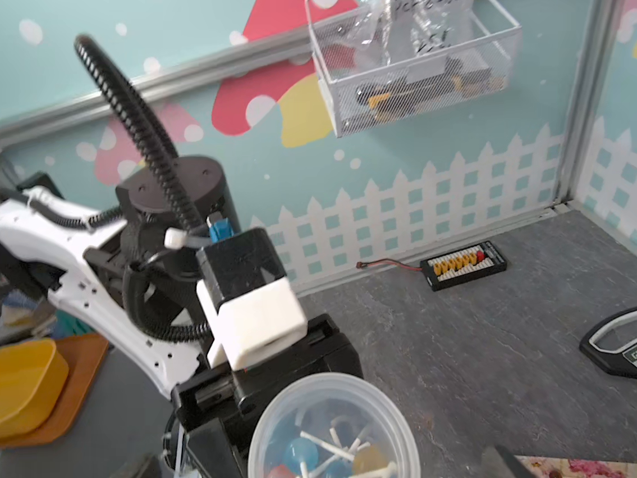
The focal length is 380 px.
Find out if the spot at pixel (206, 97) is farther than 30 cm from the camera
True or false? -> True.
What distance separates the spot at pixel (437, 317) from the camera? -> About 66.0 cm.
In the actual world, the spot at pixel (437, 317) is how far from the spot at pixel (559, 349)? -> About 18.5 cm.
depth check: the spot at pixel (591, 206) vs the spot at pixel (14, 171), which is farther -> The spot at pixel (591, 206).
